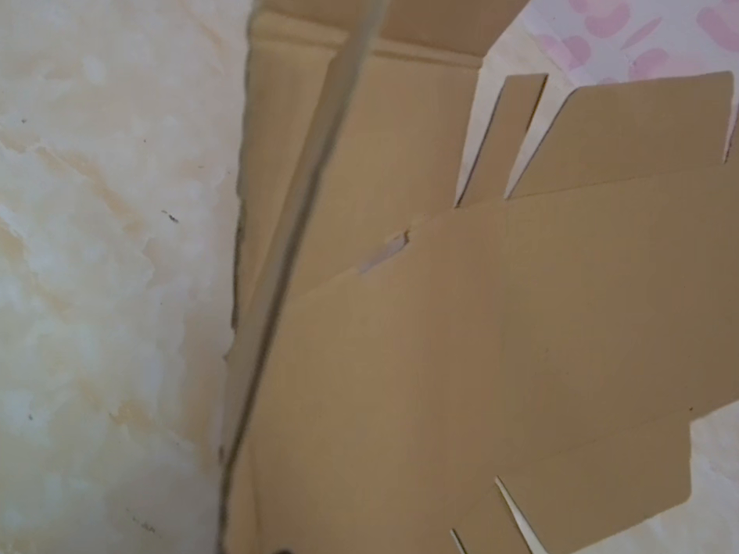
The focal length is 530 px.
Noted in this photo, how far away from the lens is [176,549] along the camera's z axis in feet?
0.624

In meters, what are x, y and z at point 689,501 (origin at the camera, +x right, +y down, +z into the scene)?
(0.209, 0.143, 0.415)

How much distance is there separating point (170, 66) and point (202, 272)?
120mm

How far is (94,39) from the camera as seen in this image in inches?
10.06

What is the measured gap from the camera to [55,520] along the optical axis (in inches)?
6.59

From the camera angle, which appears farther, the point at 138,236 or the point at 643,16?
the point at 643,16

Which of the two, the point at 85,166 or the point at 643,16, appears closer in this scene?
the point at 85,166

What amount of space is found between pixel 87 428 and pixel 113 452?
13 millimetres

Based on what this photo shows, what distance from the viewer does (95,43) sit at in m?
0.255

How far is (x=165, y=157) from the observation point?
255mm

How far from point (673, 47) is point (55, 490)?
2.051ft

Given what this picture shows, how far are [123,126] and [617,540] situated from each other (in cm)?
35.9

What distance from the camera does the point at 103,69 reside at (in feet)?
0.828

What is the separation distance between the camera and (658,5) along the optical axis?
56.5cm

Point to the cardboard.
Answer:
[520,340]

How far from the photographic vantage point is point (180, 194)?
0.830 feet

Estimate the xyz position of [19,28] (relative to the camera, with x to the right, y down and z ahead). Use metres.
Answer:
(-0.173, -0.117, 0.230)
